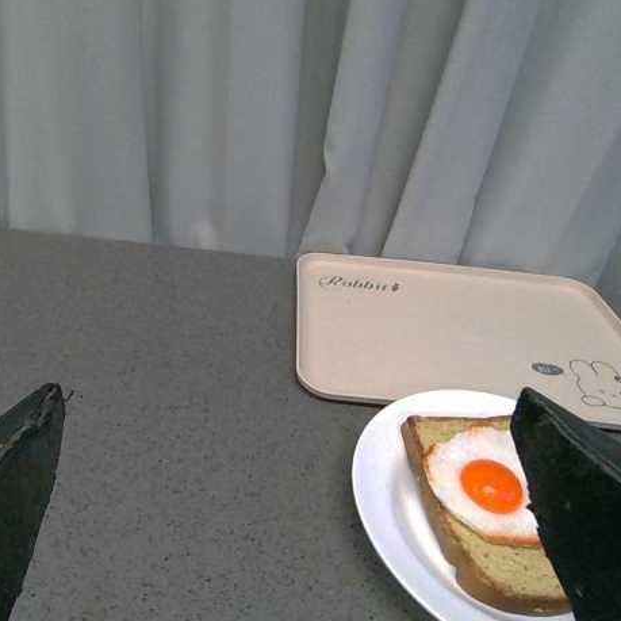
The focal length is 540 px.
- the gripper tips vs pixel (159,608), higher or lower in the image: higher
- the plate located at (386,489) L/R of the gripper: right
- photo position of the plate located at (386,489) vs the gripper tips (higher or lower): lower
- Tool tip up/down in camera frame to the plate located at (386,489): down
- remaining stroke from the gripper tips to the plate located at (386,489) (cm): 19.5
